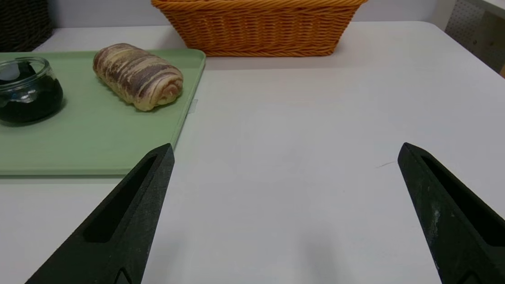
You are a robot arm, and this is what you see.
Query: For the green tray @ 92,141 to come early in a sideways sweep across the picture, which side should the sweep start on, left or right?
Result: Left
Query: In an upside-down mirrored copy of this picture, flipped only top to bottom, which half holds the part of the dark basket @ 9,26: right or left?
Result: Left
